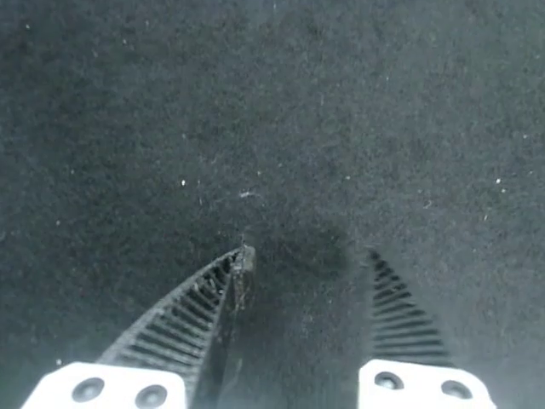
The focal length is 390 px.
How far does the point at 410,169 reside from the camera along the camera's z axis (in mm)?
146

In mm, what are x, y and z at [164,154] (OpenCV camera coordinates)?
(-39, -17, 146)

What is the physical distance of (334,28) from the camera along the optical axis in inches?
5.92

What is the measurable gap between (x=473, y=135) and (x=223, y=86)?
97 mm

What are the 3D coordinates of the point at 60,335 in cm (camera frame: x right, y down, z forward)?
(-7.5, 4.9, 14.0)

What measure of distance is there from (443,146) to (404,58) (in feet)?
0.122

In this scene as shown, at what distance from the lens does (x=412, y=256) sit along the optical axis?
144 millimetres

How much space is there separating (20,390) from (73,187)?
75mm

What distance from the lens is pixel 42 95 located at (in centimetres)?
14.7

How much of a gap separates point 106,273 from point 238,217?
5.2cm

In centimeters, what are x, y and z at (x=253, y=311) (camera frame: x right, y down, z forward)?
(-0.5, 4.0, 13.7)

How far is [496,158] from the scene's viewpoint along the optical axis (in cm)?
14.7

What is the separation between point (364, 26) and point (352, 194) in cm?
6.6

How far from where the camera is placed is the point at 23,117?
0.481ft

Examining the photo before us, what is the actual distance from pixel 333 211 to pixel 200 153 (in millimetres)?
54

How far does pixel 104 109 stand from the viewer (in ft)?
0.483

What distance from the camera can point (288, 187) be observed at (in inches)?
5.71

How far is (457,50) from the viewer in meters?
0.151
